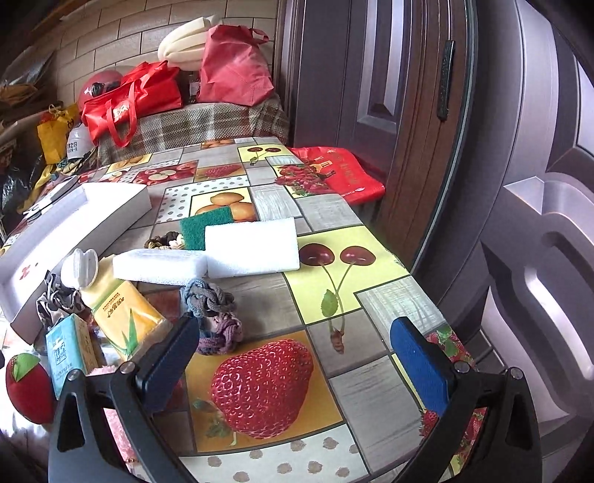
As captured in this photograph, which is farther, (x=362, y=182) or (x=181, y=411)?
(x=362, y=182)

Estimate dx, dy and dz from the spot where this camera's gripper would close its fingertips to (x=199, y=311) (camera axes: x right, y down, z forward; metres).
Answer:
(-0.069, 0.006, 0.022)

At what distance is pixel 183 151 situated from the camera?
562 mm

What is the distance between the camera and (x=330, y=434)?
0.12m

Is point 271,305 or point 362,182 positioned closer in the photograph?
point 271,305

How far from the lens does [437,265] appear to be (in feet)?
1.49

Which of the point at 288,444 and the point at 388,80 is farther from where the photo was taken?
the point at 388,80

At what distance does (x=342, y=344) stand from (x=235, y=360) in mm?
84

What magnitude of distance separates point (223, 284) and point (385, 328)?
155mm

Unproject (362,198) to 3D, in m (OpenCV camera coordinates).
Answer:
(0.189, -0.147, 0.609)

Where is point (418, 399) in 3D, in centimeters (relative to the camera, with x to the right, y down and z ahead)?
(9.3, 11.1, 12.6)

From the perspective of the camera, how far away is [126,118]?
1.722 ft

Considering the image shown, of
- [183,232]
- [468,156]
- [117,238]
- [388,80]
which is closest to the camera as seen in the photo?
[183,232]

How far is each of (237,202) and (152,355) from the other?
0.972 ft

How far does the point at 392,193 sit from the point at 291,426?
41.9 cm

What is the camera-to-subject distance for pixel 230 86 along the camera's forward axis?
584mm

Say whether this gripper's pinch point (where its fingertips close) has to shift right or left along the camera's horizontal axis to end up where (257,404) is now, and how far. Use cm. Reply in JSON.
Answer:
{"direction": "left", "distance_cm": 2.7}

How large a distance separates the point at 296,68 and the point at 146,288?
0.84 metres

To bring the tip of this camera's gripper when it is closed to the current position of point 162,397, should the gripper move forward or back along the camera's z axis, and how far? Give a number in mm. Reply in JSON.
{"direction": "back", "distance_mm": 67}

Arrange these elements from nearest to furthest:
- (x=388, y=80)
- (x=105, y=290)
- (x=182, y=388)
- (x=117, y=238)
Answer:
(x=182, y=388), (x=105, y=290), (x=117, y=238), (x=388, y=80)

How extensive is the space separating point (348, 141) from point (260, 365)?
79.6 centimetres

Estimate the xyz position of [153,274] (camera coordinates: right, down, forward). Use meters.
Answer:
(-0.121, 0.019, 0.170)

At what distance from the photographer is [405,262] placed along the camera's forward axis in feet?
1.35

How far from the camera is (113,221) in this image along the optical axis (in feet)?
0.80

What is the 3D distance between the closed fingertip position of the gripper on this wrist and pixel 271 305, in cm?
7.2

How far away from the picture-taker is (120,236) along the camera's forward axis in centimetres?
26.6

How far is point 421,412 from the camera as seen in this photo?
0.388 ft
